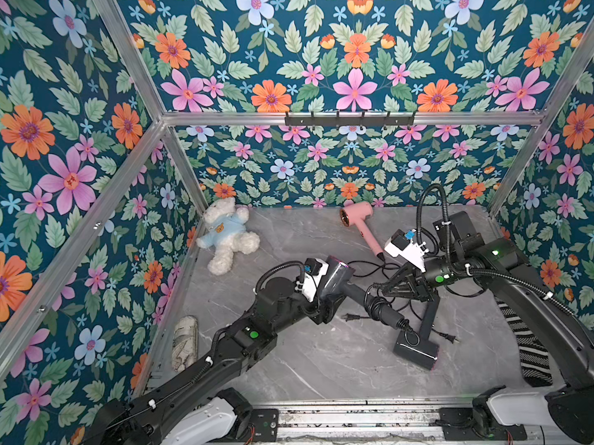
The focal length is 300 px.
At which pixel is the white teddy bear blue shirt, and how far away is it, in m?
(225, 222), 1.067 m
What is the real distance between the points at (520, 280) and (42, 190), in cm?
87.6
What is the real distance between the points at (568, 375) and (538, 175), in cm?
78.8
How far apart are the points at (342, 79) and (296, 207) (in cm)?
53.5
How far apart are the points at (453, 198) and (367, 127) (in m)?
0.487
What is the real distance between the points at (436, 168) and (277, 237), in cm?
64.3
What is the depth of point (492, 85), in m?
0.889
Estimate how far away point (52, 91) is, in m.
0.613
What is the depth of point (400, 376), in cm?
83.1
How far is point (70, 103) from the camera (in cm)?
65.5
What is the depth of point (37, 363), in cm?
58.4
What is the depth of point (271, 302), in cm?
56.0
